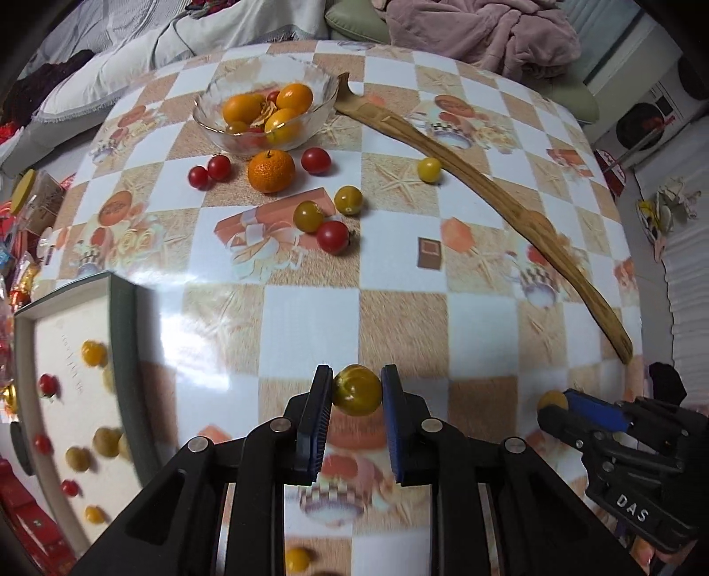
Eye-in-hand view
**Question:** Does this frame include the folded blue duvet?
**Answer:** no

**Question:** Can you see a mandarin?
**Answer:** yes

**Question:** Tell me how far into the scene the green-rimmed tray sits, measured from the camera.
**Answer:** about 14.6 cm

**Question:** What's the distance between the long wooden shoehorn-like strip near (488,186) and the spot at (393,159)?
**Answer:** about 9.1 cm

